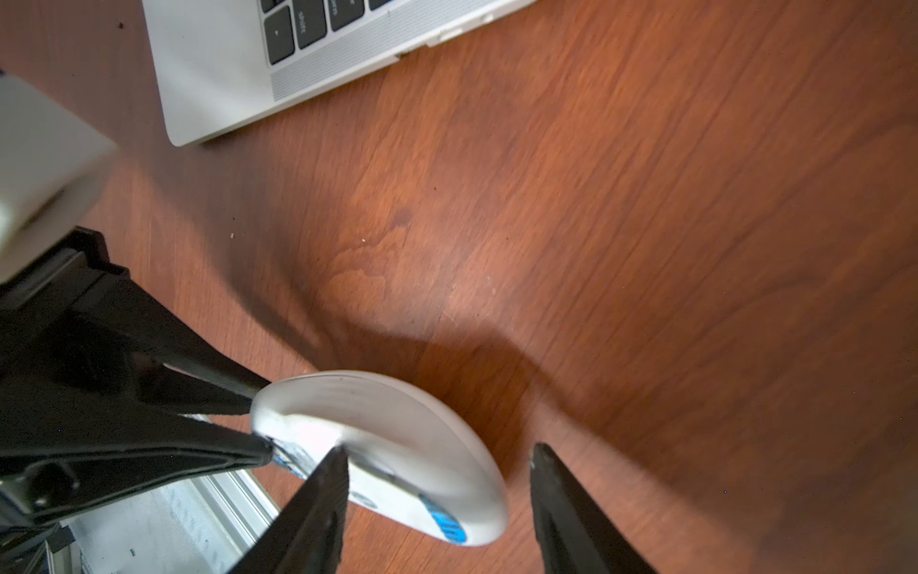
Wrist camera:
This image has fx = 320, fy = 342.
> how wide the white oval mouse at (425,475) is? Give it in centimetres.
4.7cm
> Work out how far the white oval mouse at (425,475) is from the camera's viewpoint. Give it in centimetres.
10.1cm
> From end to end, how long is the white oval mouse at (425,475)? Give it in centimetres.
9.9cm
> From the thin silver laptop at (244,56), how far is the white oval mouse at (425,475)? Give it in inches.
7.2in
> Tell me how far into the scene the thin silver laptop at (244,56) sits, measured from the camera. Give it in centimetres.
14.8cm
